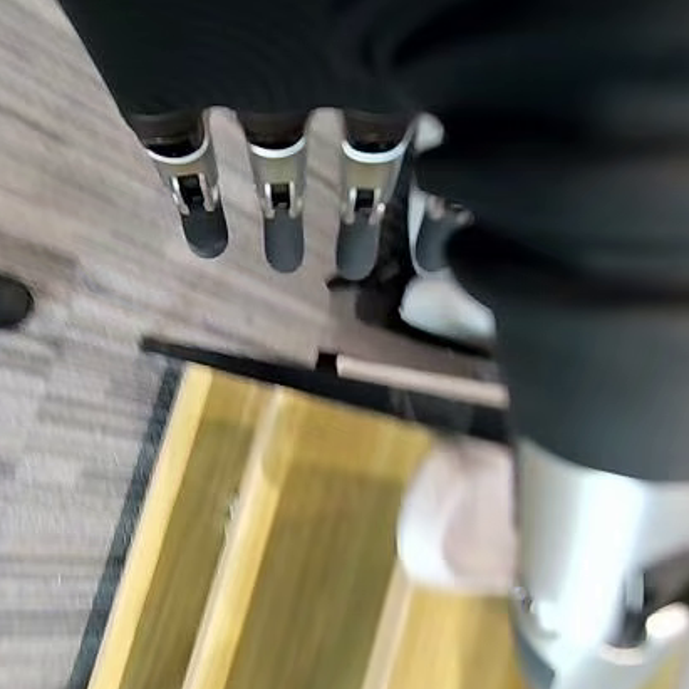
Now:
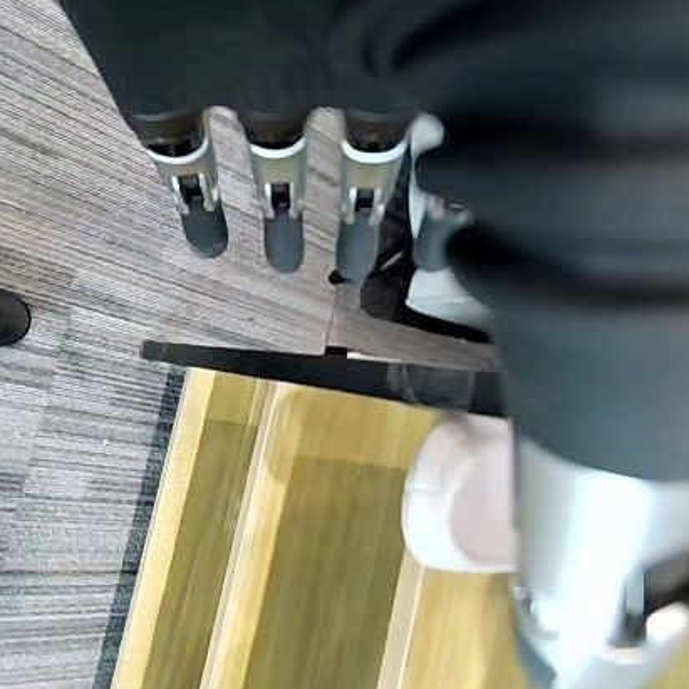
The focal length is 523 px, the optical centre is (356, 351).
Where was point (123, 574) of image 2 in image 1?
[108, 565]
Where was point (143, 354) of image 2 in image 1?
[142, 348]
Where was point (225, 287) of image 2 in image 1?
[224, 286]
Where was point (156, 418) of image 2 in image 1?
[151, 412]
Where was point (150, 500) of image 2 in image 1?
[140, 493]
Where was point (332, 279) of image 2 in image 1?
[329, 281]
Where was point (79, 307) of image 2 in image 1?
[81, 297]
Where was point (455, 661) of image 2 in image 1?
[438, 674]
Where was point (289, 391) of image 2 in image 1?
[286, 395]
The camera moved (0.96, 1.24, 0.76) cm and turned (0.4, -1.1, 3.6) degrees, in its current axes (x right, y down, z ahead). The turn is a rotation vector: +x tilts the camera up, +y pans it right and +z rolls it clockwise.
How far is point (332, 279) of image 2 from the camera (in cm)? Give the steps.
In image 1: (329, 281)
Lens distortion: small
With the camera's turn undone = (329, 281) rotated by (-0.4, 1.1, -3.6) degrees = (335, 286)
Parallax in y = 286 − 279 = 7 px, too small to triangulate
Estimated depth ≈ 77.6 cm
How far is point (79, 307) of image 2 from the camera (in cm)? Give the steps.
In image 1: (81, 297)
Lens distortion: small
With the camera's turn undone = (81, 297) rotated by (-0.4, 1.1, -3.6) degrees = (91, 318)
Parallax in x = 91 − 79 = 12 px
Pixels from centre = 91 − 356 = -265 px
Depth = (focal length × move right − pixels from centre × move ahead) ÷ parallax = (523 × 0.96 − (-265) × 0.76) ÷ 12 = (502.08 − (-201.4)) ÷ 12 = 703.48 ÷ 12 = 58.6 cm
